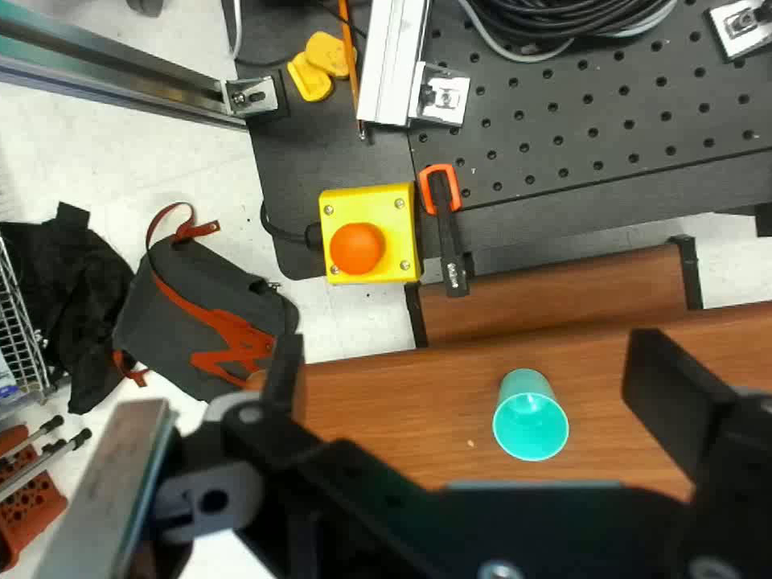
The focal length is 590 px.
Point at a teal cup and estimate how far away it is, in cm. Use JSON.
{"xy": [531, 421], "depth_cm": 41.0}
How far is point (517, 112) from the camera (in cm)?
46.2
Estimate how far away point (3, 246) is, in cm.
135.1
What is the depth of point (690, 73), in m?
0.425
